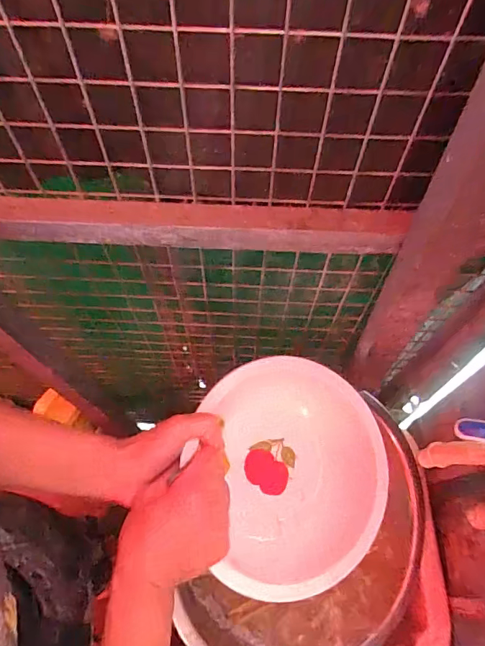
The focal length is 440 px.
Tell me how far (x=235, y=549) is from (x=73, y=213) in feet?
1.15

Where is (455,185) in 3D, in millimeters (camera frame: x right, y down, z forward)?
(150, -97, 309)

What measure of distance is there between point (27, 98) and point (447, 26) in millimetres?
289

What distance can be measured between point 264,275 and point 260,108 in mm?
218

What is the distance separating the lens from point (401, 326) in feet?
1.55

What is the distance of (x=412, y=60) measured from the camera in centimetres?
28.5

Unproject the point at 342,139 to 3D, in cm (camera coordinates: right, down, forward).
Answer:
(7.9, -14.4, 34.6)

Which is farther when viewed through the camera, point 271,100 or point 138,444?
point 138,444

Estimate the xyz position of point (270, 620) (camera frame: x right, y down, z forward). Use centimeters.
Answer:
(3.7, 40.0, 59.2)

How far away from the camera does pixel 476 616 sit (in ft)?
1.79

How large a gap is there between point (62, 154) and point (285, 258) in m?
0.24

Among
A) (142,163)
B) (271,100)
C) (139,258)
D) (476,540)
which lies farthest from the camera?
(476,540)

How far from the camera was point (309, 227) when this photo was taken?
0.40m

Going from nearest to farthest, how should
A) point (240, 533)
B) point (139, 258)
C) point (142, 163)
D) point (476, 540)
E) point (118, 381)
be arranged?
point (142, 163) → point (240, 533) → point (139, 258) → point (476, 540) → point (118, 381)

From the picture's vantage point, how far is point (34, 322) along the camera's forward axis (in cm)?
66.4

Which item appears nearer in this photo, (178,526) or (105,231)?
(178,526)

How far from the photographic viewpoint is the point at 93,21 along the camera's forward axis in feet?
0.90

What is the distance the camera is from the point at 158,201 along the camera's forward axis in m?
0.41

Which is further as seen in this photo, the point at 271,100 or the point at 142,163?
the point at 142,163

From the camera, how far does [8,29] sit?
28.4 cm

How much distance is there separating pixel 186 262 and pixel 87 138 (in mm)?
181

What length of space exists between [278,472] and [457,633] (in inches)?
14.06

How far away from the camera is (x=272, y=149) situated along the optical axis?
0.36 metres
